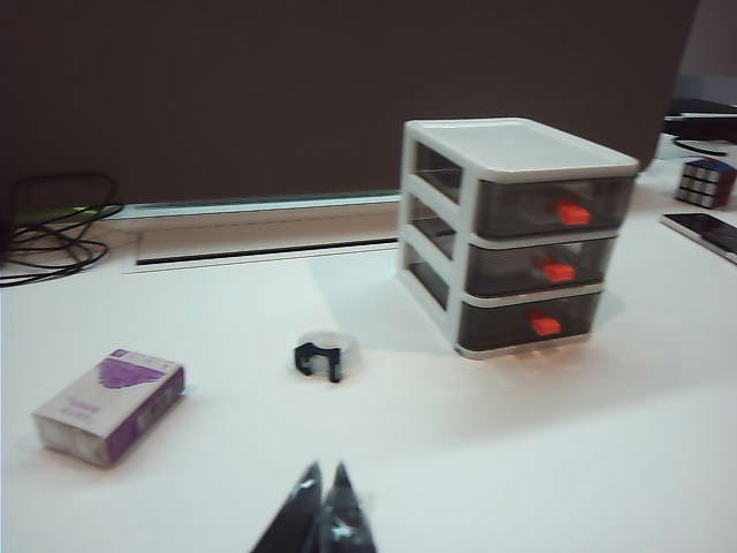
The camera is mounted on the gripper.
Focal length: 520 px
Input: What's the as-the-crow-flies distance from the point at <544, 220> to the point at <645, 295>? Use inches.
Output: 8.8 in
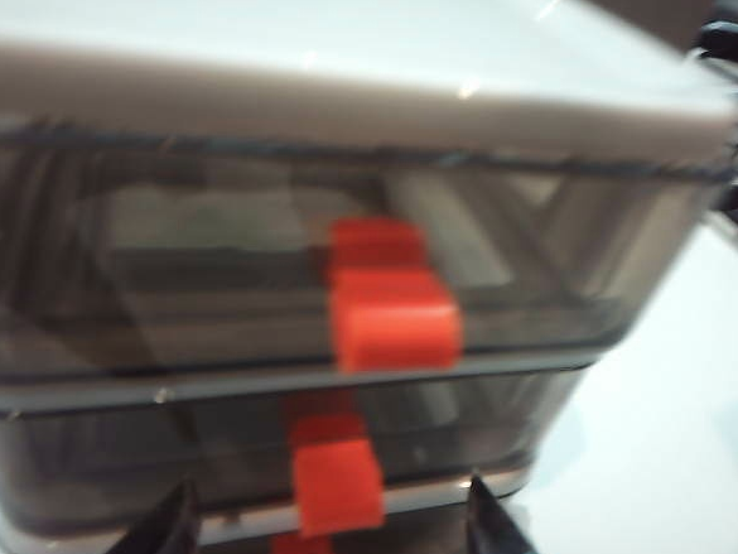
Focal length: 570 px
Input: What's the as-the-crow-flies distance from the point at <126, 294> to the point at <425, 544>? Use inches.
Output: 4.9 in
